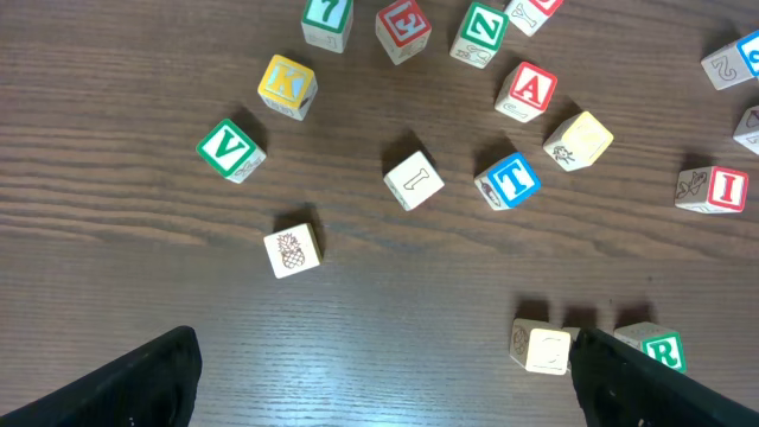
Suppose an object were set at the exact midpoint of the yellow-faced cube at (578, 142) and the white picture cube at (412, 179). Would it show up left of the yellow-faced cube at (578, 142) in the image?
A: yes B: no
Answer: A: yes
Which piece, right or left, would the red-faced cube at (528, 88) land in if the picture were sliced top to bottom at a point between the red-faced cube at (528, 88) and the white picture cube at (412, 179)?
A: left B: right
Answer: B: right
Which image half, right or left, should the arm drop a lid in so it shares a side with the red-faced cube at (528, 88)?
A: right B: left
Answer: A: right
